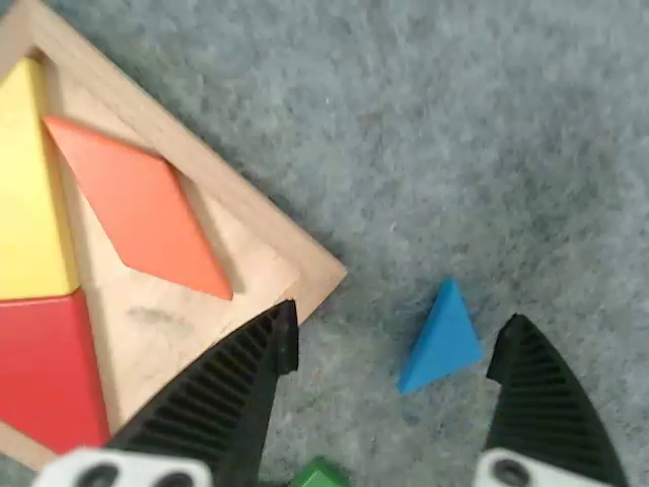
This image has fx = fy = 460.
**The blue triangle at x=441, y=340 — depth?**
17.1 centimeters

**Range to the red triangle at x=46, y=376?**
15.3 centimeters

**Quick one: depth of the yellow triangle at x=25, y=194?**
13.9 centimeters

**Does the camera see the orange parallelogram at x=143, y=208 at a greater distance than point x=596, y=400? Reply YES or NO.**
NO

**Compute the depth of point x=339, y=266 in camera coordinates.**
15.9 centimeters

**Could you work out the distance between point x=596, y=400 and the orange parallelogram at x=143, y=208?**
20.7 centimeters

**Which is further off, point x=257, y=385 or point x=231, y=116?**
Point x=231, y=116

